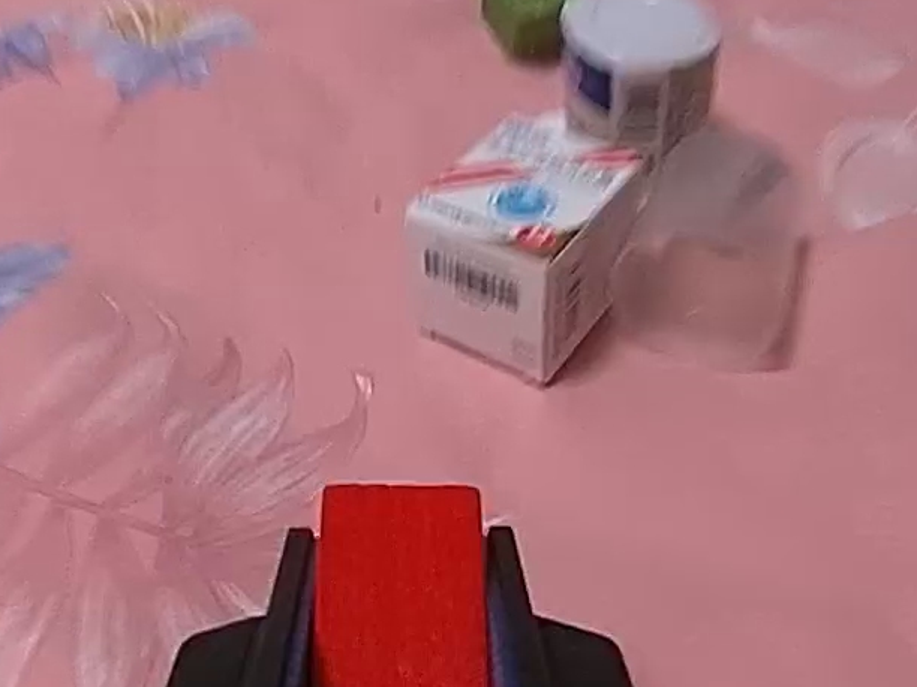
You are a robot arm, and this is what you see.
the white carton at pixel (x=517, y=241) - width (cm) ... 5.6
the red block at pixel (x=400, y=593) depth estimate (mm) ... 105
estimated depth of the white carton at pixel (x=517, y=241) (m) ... 0.226
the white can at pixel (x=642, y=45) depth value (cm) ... 25.6
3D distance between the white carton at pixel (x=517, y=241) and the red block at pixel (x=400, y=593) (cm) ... 13.6
